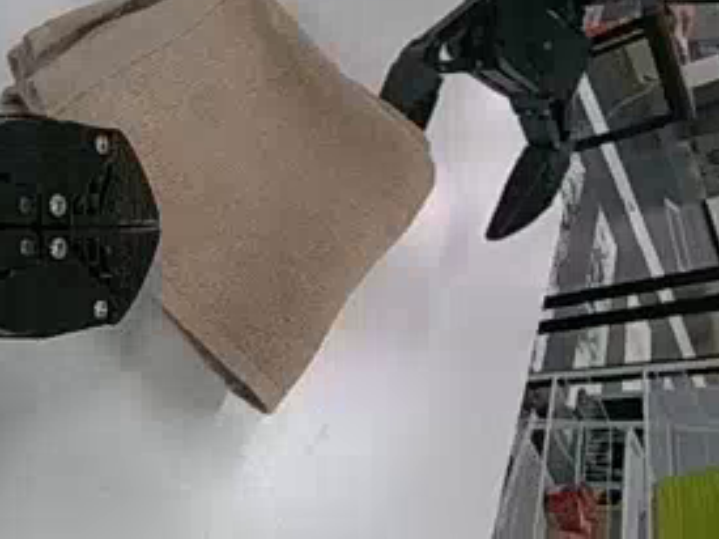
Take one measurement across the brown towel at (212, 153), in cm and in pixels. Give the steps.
Physical size ≈ 19.6 cm
Endpoints: (65, 17), (354, 286)
Apparent size = √((354 − 65)² + (286 − 17)²) = 395 px
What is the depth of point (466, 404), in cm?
48.2
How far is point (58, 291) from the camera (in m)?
0.15
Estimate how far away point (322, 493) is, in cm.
32.9
